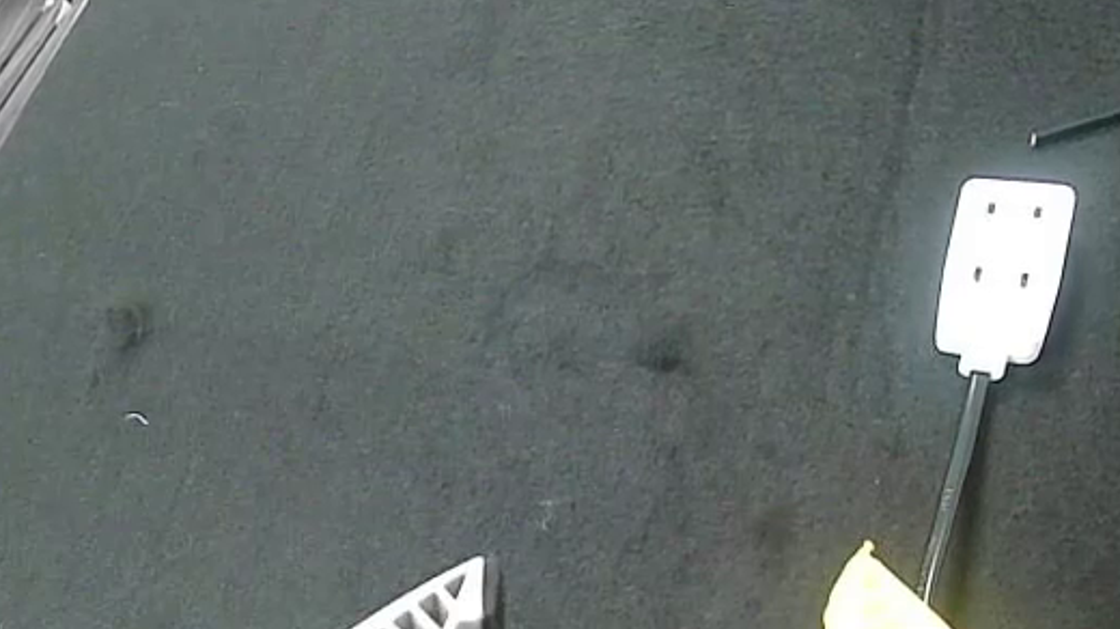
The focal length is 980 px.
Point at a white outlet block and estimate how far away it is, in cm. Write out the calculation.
Location: (1009, 235)
Endpoints: (982, 372), (1020, 182)
Size in the image = sqrt((1020 - 982)^2 + (372 - 182)^2) = 194 px
Physical size: about 5.5 cm
Distance = focal length * physical size / size in the image = 980 * 5.5 / 194 = 27.8 cm
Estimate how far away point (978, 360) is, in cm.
27.4
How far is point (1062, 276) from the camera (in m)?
0.284
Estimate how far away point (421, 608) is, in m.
0.115
